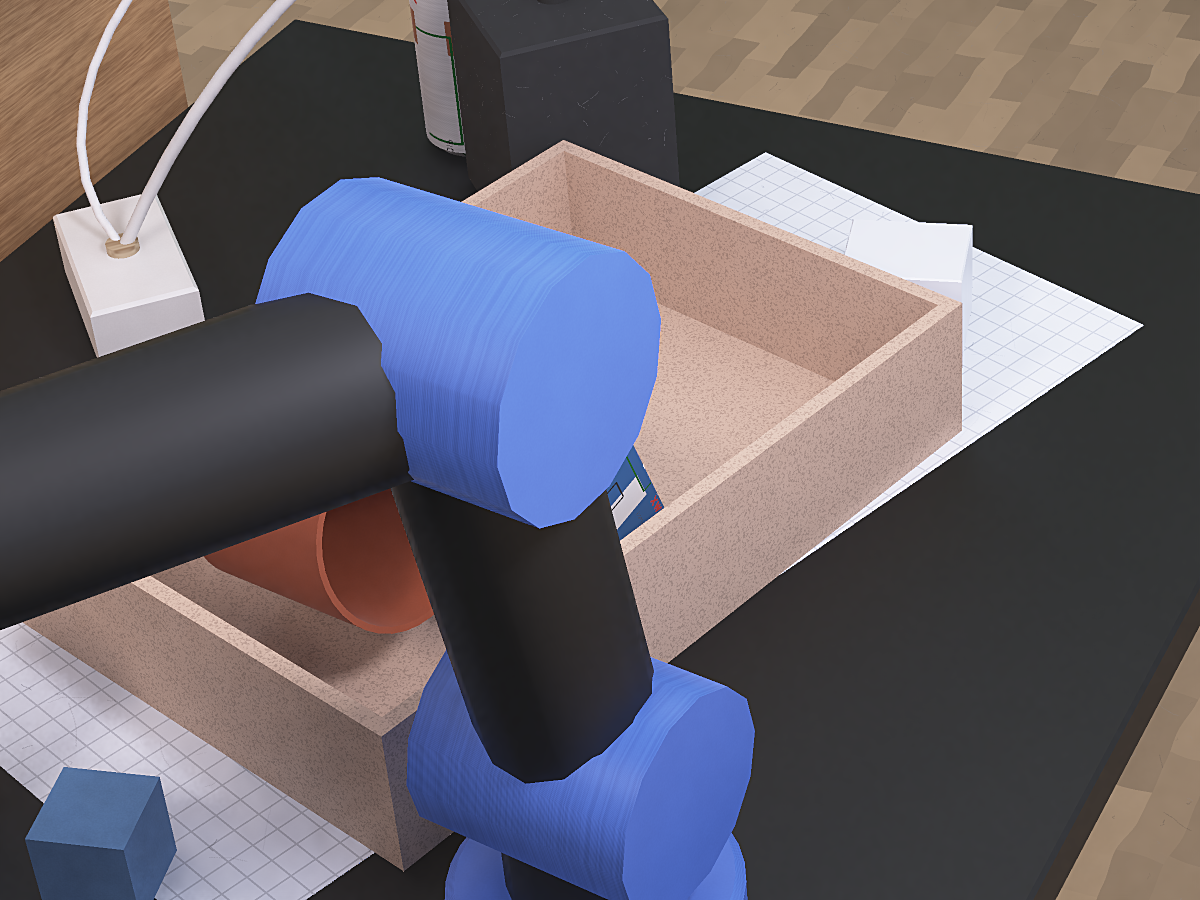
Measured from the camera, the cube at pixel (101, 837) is 1089 millimeters away.
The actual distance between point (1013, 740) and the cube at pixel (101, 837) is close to 381 millimeters.
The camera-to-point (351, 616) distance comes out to 1149 millimeters.
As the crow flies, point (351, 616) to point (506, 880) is 150 millimeters.
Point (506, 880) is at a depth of 1056 millimeters.
